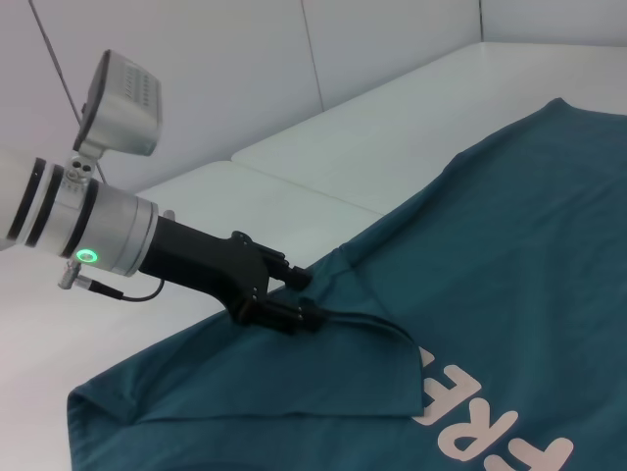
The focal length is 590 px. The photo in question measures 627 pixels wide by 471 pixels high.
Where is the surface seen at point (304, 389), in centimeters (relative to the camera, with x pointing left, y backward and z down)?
(1.1, -42.8, 10.9)

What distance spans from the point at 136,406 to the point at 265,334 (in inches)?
4.41

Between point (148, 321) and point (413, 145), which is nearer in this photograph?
point (148, 321)

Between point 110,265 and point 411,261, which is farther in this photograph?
point 411,261

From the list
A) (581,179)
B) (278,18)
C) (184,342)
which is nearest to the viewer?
(184,342)

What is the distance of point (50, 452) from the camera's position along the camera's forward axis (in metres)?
0.43

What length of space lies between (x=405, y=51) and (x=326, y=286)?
2.310 feet

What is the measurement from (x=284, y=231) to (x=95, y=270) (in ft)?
0.72

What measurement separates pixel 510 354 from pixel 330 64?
0.71 meters

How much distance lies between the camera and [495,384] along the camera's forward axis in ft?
1.30

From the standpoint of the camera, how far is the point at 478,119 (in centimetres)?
82.4

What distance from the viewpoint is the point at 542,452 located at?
342 millimetres

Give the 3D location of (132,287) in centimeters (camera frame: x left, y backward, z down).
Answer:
(19.4, -62.1, 5.3)

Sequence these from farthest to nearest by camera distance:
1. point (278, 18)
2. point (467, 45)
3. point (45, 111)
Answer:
point (467, 45)
point (278, 18)
point (45, 111)

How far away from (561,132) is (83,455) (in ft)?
2.01

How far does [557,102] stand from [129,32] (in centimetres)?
57.8

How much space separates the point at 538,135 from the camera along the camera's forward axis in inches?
28.40

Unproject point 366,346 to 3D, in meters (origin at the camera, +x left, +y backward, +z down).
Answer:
(-0.036, -0.452, 0.083)

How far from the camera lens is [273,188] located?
0.77 meters

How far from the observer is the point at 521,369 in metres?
0.40

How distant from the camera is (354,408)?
1.318 feet

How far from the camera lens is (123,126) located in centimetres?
36.8

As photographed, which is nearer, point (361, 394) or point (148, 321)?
point (361, 394)
